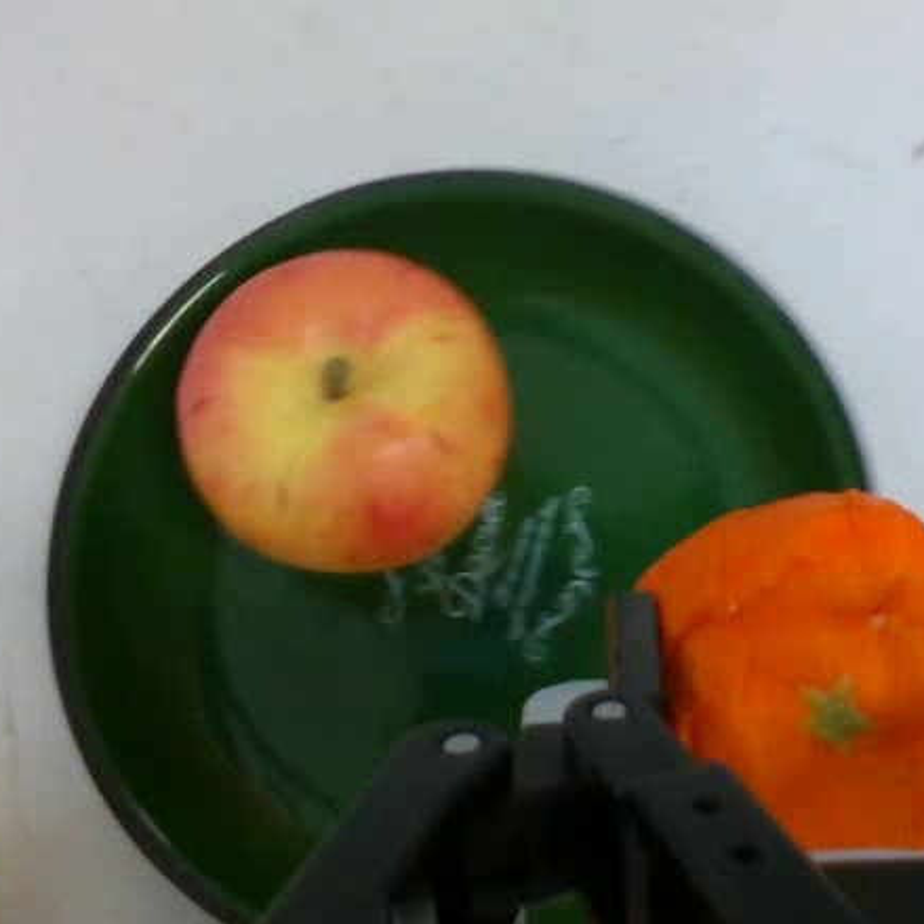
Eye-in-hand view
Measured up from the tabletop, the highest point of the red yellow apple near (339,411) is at 7.3 cm.
